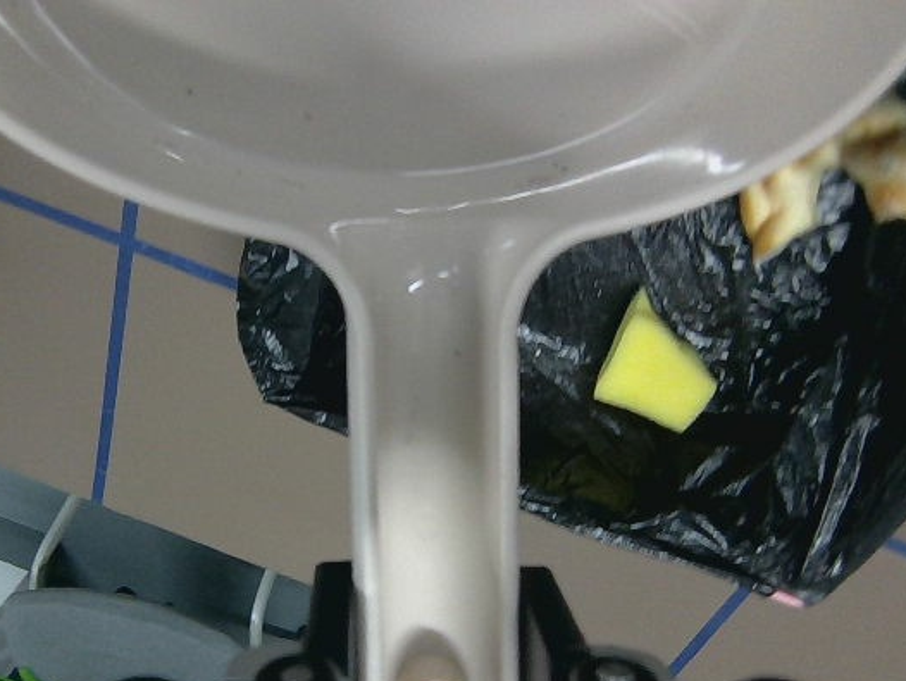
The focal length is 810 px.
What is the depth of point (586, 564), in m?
0.590
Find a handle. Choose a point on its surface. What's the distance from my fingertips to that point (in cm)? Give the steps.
Where the fingertips would meet: pixel (437, 606), depth: about 15.9 cm
Handle: pixel (428, 293), depth: about 15.2 cm
Ahead = object depth - fingertip depth = 15.2 - 15.9 = -0.7 cm
Right of the fingertips: about -0.2 cm
Down from the fingertips: about -6.1 cm
Distance = sqrt(ahead^2 + right^2 + down^2) = sqrt((-0.7)^2 + (-0.2)^2 + (-6.1)^2) = 6.1 cm
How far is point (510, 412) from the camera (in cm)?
15.1
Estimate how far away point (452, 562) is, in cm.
15.1
